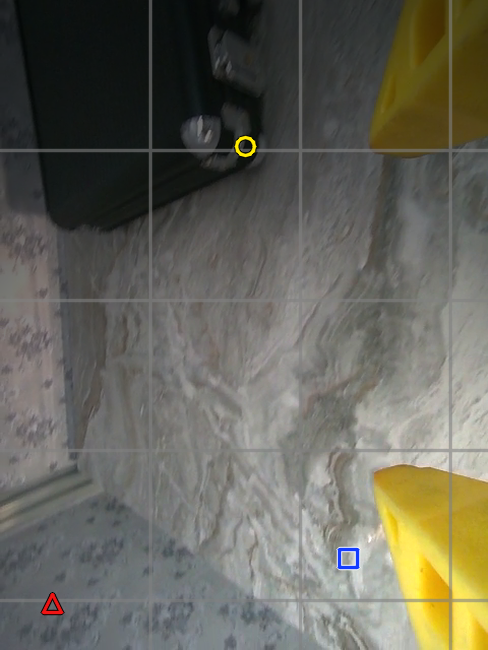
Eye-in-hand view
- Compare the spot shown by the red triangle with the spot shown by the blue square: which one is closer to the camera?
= spot shown by the blue square
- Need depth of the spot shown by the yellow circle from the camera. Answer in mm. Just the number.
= 240
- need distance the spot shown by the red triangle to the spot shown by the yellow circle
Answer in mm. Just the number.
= 435
